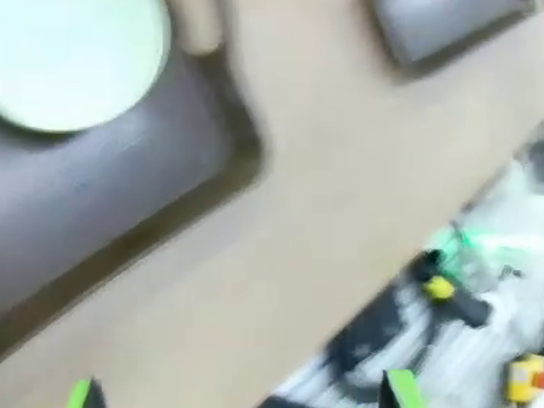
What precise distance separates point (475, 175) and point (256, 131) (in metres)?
0.324

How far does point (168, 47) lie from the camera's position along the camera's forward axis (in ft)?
1.152

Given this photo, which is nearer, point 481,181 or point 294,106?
point 294,106

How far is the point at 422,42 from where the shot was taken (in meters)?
0.509

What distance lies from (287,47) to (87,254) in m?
0.236

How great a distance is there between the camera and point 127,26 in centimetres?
28.2

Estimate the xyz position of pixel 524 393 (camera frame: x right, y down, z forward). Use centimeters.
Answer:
(49.5, 36.2, 84.2)

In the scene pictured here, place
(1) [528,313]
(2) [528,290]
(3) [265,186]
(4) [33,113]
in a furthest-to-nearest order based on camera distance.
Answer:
(1) [528,313]
(2) [528,290]
(3) [265,186]
(4) [33,113]

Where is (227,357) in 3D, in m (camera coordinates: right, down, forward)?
(-0.035, 0.119, 0.374)

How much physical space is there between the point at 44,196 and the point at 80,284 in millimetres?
61

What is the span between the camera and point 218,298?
372mm

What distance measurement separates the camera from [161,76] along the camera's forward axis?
347 millimetres

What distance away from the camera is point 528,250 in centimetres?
75.1

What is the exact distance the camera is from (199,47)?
1.201 feet

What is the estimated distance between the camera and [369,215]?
1.521 feet

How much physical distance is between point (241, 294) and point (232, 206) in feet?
0.226

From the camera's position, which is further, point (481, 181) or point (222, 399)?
point (481, 181)

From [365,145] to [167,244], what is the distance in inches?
8.46

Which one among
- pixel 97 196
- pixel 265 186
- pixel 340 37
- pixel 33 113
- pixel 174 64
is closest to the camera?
pixel 33 113

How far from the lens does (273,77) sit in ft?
1.332

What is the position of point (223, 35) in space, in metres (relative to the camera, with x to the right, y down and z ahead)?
(-0.036, -0.127, 0.360)

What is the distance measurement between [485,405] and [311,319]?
24.70 inches

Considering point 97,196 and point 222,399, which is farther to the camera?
point 222,399
